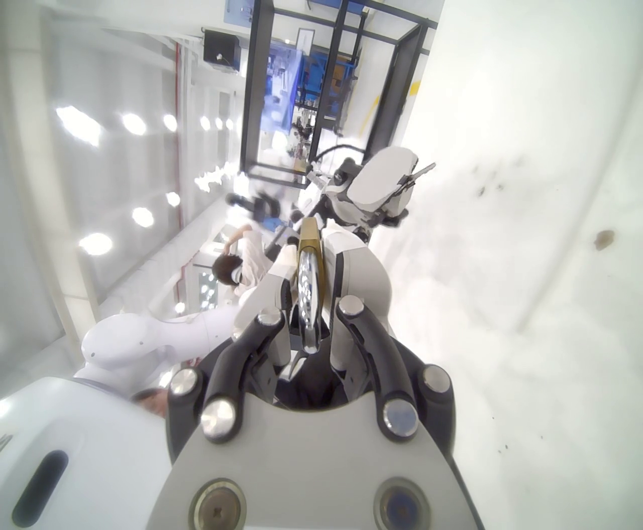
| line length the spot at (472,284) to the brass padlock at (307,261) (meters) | 0.23 |
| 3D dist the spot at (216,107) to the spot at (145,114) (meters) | 1.61 |
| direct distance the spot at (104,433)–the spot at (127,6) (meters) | 4.85 |
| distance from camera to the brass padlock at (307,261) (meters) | 0.11 |
